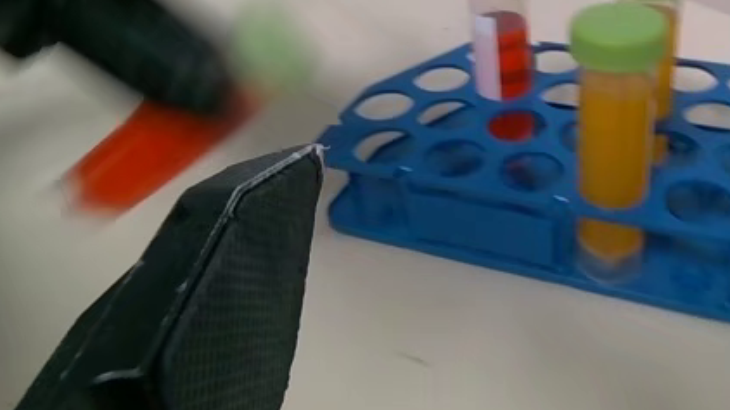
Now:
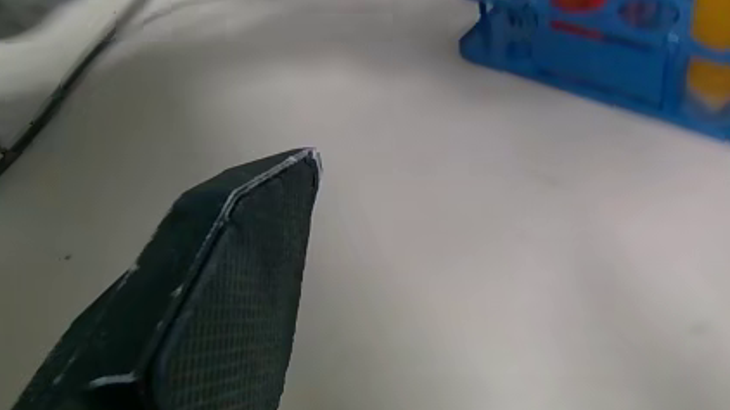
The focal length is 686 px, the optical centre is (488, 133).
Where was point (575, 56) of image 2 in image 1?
[457, 220]
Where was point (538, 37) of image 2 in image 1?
[415, 202]
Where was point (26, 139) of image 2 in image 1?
out of view
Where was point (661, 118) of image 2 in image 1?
[555, 279]
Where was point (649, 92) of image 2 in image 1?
[539, 254]
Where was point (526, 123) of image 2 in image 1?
[409, 300]
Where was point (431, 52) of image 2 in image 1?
hidden
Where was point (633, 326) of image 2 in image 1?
out of view
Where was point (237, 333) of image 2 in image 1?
on the gripper
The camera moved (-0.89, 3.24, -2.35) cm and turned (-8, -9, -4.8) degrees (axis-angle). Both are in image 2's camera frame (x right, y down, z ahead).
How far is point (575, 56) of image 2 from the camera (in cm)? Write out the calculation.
Same point in image 1: (457, 220)
Lens distortion: small
With the camera's turn undone = (457, 220) rotated by (8, 9, 4.8) degrees = (562, 125)
Parallax in y = 125 - 56 = 69 px
Pixels from centre = 125 - 133 = -8 px
Depth = (focal length * move down - pixels from centre * move ahead) / parallax = (686 * 3.24 - (-8) * (-2.35)) / 69 = (2222.64 - 18.8) / 69 = 2203.84 / 69 = 31.9 cm
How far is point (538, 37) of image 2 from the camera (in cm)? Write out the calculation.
Same point in image 1: (415, 202)
Lens distortion: small
With the camera's turn undone = (415, 202) rotated by (8, 9, 4.8) degrees = (522, 104)
Parallax in y = 104 - 37 = 67 px
Pixels from centre = 104 - 133 = -29 px
Depth = (focal length * move down - pixels from centre * move ahead) / parallax = (686 * 3.24 - (-29) * (-2.35)) / 67 = (2222.64 - 68.15) / 67 = 2154.49 / 67 = 32.2 cm
